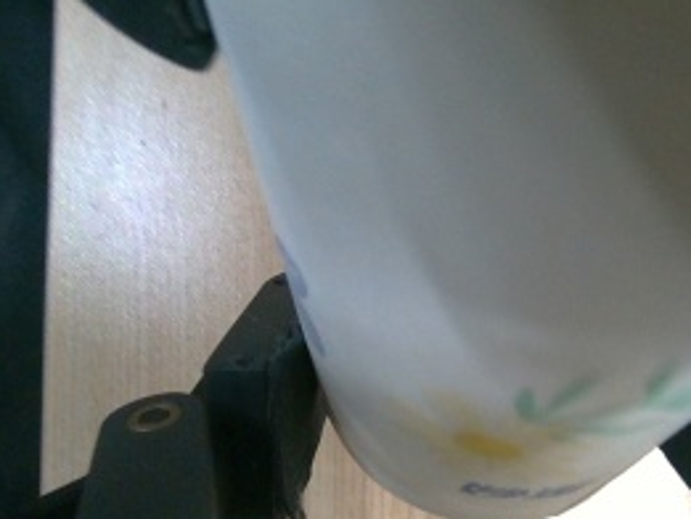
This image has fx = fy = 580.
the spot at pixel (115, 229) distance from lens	0.157 metres
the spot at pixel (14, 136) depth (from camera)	0.219 metres
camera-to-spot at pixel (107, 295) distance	0.154 metres
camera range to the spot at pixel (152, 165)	0.159 metres
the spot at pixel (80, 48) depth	0.167 metres
